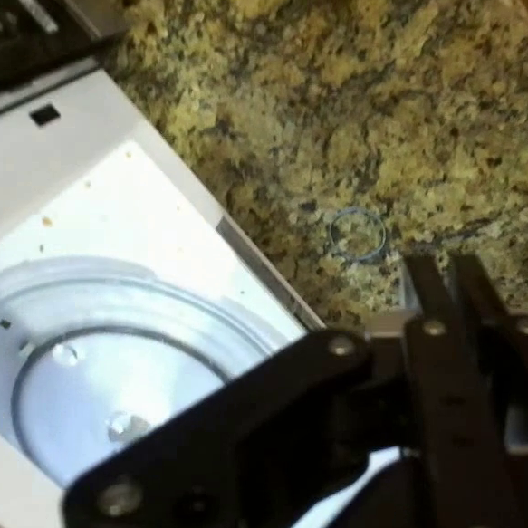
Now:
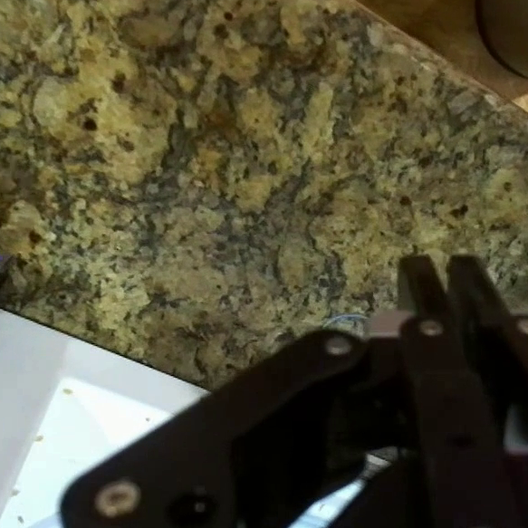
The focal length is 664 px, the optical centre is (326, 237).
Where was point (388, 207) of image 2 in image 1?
[438, 131]
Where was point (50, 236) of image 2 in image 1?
[163, 33]
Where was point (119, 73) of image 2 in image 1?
out of view
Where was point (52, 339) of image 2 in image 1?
[131, 111]
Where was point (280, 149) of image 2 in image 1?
[375, 42]
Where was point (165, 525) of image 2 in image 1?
on the gripper
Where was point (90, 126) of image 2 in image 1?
out of view
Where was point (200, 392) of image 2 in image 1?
[224, 211]
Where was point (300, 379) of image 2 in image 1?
on the gripper
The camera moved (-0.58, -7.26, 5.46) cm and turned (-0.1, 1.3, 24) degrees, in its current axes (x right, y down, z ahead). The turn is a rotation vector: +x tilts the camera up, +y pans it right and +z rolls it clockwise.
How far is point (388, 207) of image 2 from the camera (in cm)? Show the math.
In image 1: (438, 131)
Lens distortion: small
With the camera's turn undone = (438, 131) rotated by (0.1, -1.3, -24) degrees = (370, 97)
Shift in y = 97 - 207 = -110 px
Pixels from centre = 97 - 237 = -140 px
Depth = (focal length * move down - pixels from centre * move ahead) / shift = (664 * (-7.26) - (-140) * 5.46) / (-110) = (-4820.64 - (-764.4)) / (-110) = -4056.24 / (-110) = 36.9 cm
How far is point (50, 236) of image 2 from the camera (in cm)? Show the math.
In image 1: (163, 33)
Lens distortion: small
With the camera's turn undone = (163, 33) rotated by (0.1, -1.3, -24) degrees = (77, 118)
Shift in y = 118 - 236 = -118 px
Pixels from centre = 118 - 237 = -119 px
Depth = (focal length * move down - pixels from centre * move ahead) / shift = (664 * (-7.26) - (-119) * 5.46) / (-118) = (-4820.64 - (-649.74)) / (-118) = -4170.9 / (-118) = 35.3 cm
